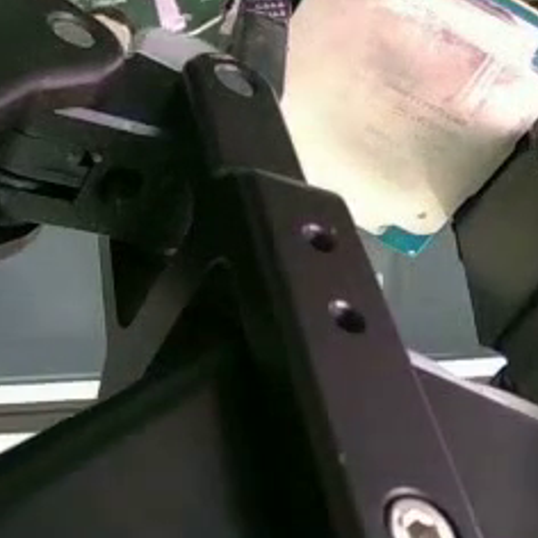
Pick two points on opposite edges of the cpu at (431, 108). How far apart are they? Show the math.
Real size ≈ 4.1 cm
Endpoints: (291, 26), (509, 154)
Apparent size = √((509 - 291)² + (154 - 26)²) = 253 px
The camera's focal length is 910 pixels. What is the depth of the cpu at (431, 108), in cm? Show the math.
Distance from the camera = focal length · real size / apparent size = 910 · 4.1 / 253 = 14.7 cm
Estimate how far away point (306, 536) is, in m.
0.06
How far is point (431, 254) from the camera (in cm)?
28.6
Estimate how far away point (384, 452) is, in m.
0.07
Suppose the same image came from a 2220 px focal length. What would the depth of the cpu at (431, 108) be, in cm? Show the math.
Distance from the camera = focal length · real size / apparent size = 2220 · 4.1 / 253 = 36.0 cm
